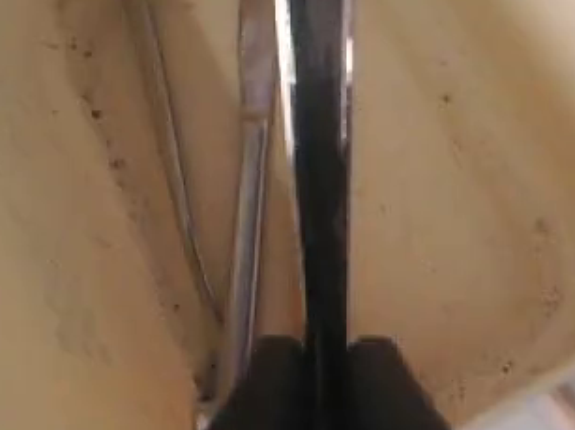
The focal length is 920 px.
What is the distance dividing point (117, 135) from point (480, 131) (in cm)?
13.9

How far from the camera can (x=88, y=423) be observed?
0.772 feet

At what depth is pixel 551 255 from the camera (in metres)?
0.320

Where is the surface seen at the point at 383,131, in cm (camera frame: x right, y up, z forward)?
(3.6, 3.1, 34.2)

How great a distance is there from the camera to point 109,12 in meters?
0.374

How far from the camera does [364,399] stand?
102 millimetres

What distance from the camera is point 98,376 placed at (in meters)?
0.261

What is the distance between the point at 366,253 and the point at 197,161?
74mm

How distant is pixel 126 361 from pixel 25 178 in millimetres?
64

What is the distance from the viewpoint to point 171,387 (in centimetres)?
31.5

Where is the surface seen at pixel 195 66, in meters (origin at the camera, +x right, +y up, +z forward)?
(-0.036, 0.059, 0.363)

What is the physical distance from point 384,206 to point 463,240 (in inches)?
1.20

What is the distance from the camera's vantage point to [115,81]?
1.203 feet

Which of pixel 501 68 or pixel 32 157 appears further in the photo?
pixel 501 68

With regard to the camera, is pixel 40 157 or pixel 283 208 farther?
pixel 283 208

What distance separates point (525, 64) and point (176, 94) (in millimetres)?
134

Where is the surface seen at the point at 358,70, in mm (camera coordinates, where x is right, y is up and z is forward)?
(27, 56, 352)

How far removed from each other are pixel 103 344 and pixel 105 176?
0.302ft

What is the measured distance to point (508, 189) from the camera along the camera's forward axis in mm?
329

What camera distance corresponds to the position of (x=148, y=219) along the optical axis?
0.345 m

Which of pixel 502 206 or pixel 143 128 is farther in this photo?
pixel 143 128
